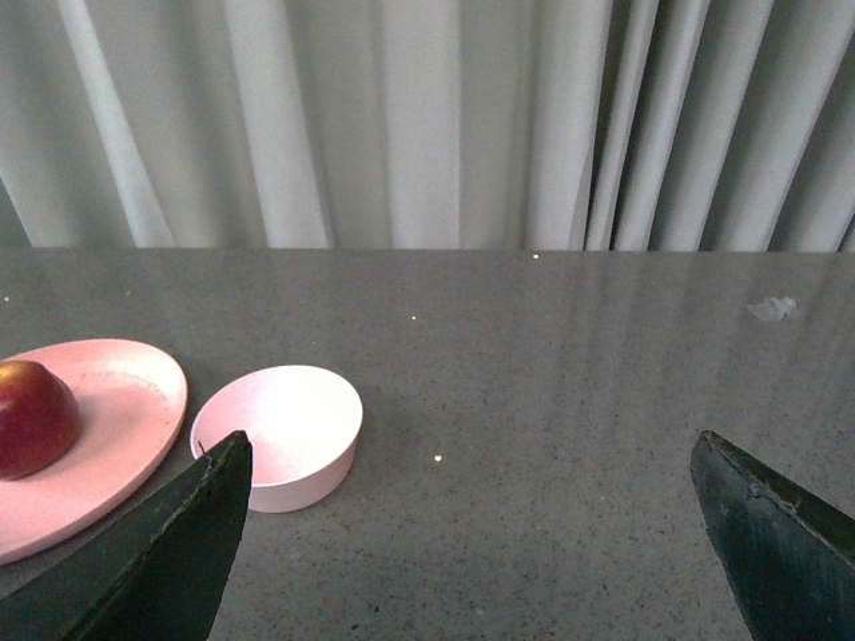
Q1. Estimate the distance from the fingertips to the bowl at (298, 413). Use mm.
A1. 360

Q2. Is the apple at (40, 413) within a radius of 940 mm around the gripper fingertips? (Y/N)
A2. Y

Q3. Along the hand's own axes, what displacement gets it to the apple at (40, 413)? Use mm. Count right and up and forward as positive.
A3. (-290, -176, 223)

